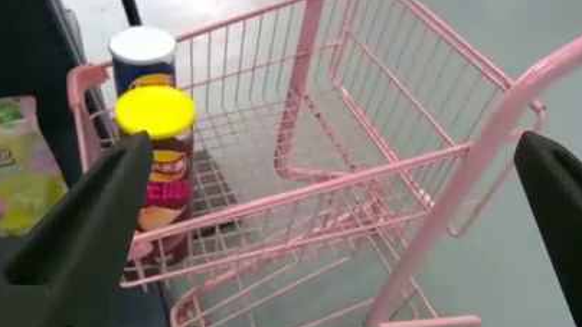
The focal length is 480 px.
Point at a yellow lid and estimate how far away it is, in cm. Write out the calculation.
Position in the image: (154, 108)
Endpoints: (115, 112), (195, 112)
Apparent size = 195 - 115 = 80 px
Physical size ≈ 6.7 cm
Depth = focal length * physical size / apparent size = 480 * 6.7 / 80 = 40.2 cm
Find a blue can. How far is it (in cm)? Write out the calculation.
Position in the image: (141, 46)
Endpoints: (114, 63), (173, 54)
Apparent size = sqrt((173 - 114)^2 + (63 - 54)^2) = 60 px
Physical size ≈ 6.0 cm
Depth = focal length * physical size / apparent size = 480 * 6.0 / 60 = 48.0 cm
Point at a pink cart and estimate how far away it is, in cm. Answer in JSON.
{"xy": [283, 291], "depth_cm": 110.3}
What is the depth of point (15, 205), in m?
0.666
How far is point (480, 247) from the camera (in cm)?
127.3
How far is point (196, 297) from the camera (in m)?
1.050
